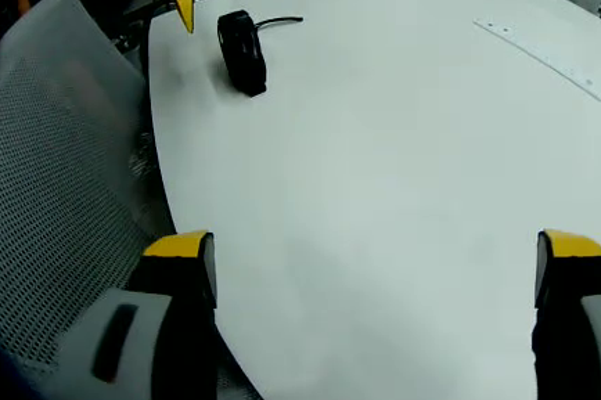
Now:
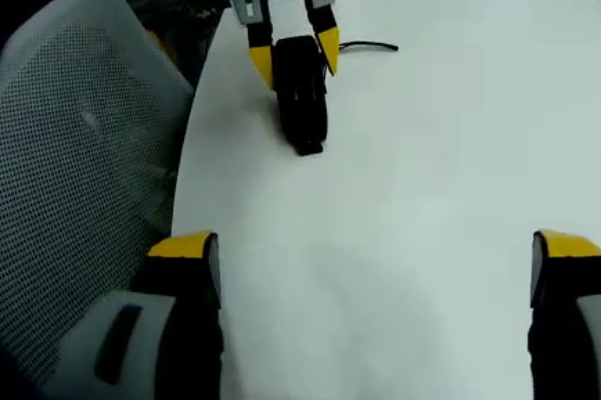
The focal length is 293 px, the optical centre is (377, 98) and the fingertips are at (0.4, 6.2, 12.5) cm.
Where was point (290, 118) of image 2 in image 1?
[236, 70]
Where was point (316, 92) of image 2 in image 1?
[256, 49]
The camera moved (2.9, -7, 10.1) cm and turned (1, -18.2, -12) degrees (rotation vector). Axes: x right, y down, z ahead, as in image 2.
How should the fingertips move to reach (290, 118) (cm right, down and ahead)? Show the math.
In image 1: (236, 70)
Lens distortion: too large to triangulate
Depth ~ 26.0 cm
Right of the camera ~ -8.0 cm
Down from the camera ~ 1.8 cm
From the fingertips = (right, down, depth) - fingertips = (-8.0, 1.8, 26.0) - (0.4, 6.2, 12.5) = (-8.4, -4.4, 13.5) cm
Would the fingertips close on that exact spot? no
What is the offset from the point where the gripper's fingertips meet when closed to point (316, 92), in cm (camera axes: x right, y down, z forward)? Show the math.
In image 1: (256, 49)
Lens distortion: too large to triangulate
Depth ~ 25.4 cm
Right of the camera = (x - centre x) * depth / focal length = (316 - 377) * 25.4 / 293 = -5.3 cm
Down from the camera = (y - centre y) * depth / focal length = (92 - 98) * 25.4 / 293 = -0.5 cm
From the fingertips = (right, down, depth) - fingertips = (-5.3, -0.5, 25.4) - (0.4, 6.2, 12.5) = (-5.7, -6.7, 12.9) cm
Would the fingertips close on that exact spot? no
